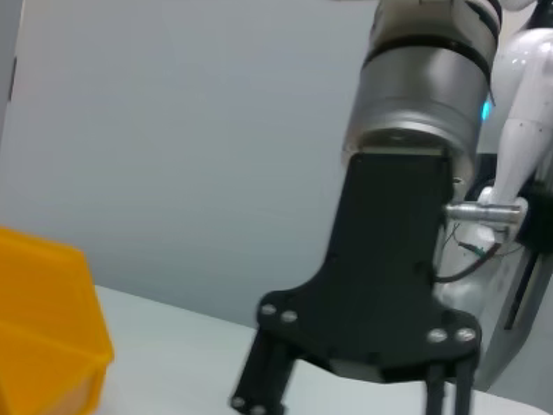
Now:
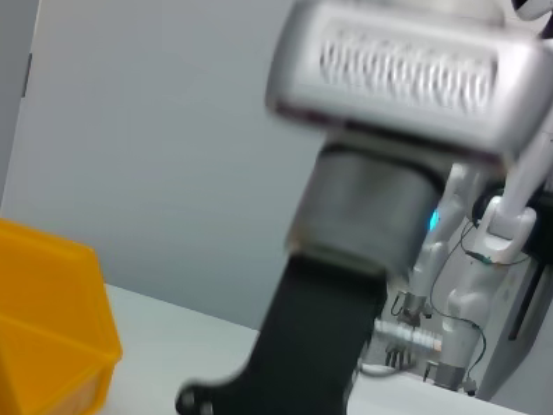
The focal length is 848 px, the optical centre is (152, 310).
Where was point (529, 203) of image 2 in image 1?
[521, 192]
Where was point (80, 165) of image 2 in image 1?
[68, 168]
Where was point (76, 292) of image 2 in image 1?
[65, 295]
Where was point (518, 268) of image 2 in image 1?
[512, 258]
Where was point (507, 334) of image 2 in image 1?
[502, 325]
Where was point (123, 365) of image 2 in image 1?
[115, 367]
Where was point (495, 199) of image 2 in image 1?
[486, 189]
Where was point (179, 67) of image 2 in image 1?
[164, 67]
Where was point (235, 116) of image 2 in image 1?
[222, 114]
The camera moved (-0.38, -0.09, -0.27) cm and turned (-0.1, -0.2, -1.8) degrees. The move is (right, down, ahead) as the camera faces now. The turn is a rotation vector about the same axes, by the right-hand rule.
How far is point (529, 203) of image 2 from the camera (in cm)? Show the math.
In image 1: (521, 192)
Lens distortion: small
Corrected for the turn = (521, 192) rotated by (0.1, 0.2, 1.8) degrees = (528, 202)
Disparity in x = 528 - 529 = -1 px, too small to triangulate
Depth ≈ 188.4 cm
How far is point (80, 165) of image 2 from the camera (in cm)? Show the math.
In image 1: (68, 168)
Lens distortion: small
Corrected for the turn = (68, 168) rotated by (0.1, 0.2, 1.8) degrees = (75, 164)
Disparity in x = 75 - 80 = -5 px, too small to triangulate
Depth ≈ 90.4 cm
